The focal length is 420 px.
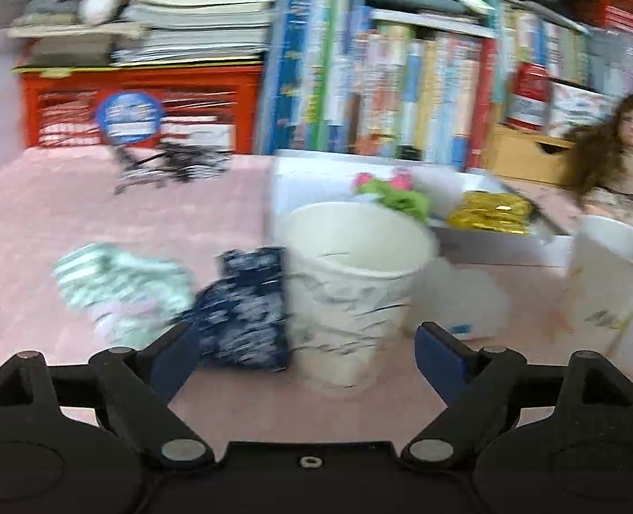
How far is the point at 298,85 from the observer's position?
56.9 centimetres

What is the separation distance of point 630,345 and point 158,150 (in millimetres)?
565

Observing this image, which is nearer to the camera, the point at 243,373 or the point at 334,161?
the point at 243,373

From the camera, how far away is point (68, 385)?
0.262ft

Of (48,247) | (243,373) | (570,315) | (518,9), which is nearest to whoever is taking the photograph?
(243,373)

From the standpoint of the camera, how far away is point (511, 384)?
81 mm

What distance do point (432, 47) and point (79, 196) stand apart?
1.798 feet

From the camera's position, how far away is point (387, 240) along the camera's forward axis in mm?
228

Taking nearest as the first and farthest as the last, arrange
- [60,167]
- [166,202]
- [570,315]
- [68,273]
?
1. [68,273]
2. [570,315]
3. [166,202]
4. [60,167]

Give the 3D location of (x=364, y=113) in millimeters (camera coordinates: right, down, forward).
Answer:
(74, -220, 624)

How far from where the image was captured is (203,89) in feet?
1.754

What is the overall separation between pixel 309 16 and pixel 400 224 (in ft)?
1.435

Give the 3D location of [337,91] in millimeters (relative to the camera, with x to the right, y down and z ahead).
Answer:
(32, -247, 598)

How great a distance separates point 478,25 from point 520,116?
0.163 metres

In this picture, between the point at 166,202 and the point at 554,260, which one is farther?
the point at 166,202

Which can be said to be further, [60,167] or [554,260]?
[60,167]

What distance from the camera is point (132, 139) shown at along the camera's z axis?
22.16 inches

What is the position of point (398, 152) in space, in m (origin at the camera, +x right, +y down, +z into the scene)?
(0.134, -0.169, 0.667)

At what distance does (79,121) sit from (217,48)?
0.800ft

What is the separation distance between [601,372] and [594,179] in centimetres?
60.2

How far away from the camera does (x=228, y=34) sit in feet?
1.625

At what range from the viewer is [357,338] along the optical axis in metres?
0.200

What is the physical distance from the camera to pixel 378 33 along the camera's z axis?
22.20 inches
